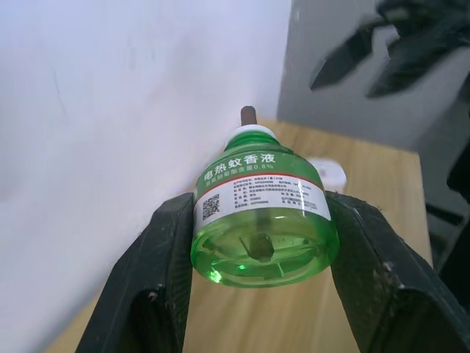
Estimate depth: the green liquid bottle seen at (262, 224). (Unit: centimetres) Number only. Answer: 7.1
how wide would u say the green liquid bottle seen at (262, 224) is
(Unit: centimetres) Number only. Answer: 3.7
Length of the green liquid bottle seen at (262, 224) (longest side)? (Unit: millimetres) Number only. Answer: 56
